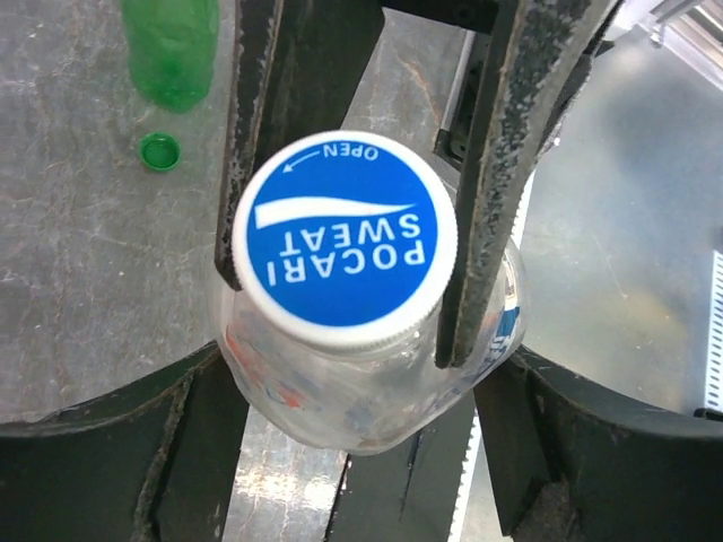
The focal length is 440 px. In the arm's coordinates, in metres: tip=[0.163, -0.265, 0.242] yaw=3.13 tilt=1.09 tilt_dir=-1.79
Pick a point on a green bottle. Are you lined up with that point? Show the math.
Green bottle: pixel (172, 34)
Spot straight below the gripper: (262, 345)
Offset right in the picture ~ -0.077 m
Offset up in the picture ~ 0.185 m
Picture right, in the arm's axes = (cos(yaw), sin(yaw)) = (cos(3.13), sin(3.13)) = (-1.000, 0.012)
Picture up, in the arm's axes = (-sin(yaw), cos(yaw)) = (-0.012, -1.000)
Move = offset right * picture right + offset up * picture up = -0.077 * (-1.000, 0.012) + 0.185 * (-0.012, -1.000) = (0.075, -0.186) m
New position = tip + move = (0.163, -0.265) + (0.075, -0.186) = (0.238, -0.451) m
Length of the move = sqrt(0.075**2 + (-0.186)**2) = 0.201 m
Lined up (within 0.02 m)? 0.201 >= 0.02, so no
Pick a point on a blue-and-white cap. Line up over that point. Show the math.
Blue-and-white cap: pixel (345, 239)
Spot straight below the gripper: (262, 345)
Offset right in the picture ~ -0.035 m (measured parallel to the ground, though from here the point appears right of the landing spot)
Offset up in the picture ~ 0.006 m
Picture right, in the arm's axes = (cos(yaw), sin(yaw)) = (cos(3.13), sin(3.13)) = (-1.000, 0.012)
Picture up, in the arm's axes = (-sin(yaw), cos(yaw)) = (-0.012, -1.000)
Move = offset right * picture right + offset up * picture up = -0.035 * (-1.000, 0.012) + 0.006 * (-0.012, -1.000) = (0.035, -0.006) m
New position = tip + move = (0.163, -0.265) + (0.035, -0.006) = (0.198, -0.271) m
Length of the move = sqrt(0.035**2 + (-0.006)**2) = 0.036 m
Lined up before moving (within 0.02 m)? 0.036 >= 0.02, so no
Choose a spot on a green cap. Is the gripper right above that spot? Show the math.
Green cap: pixel (159, 151)
Spot straight below the gripper: (262, 345)
Offset right in the picture ~ -0.088 m
Offset up in the picture ~ 0.152 m
Picture right, in the arm's axes = (cos(yaw), sin(yaw)) = (cos(3.13), sin(3.13)) = (-1.000, 0.012)
Picture up, in the arm's axes = (-sin(yaw), cos(yaw)) = (-0.012, -1.000)
Move = offset right * picture right + offset up * picture up = -0.088 * (-1.000, 0.012) + 0.152 * (-0.012, -1.000) = (0.086, -0.153) m
New position = tip + move = (0.163, -0.265) + (0.086, -0.153) = (0.249, -0.418) m
Length of the move = sqrt(0.086**2 + (-0.153)**2) = 0.176 m
Lined up (within 0.02 m)? 0.176 >= 0.02, so no
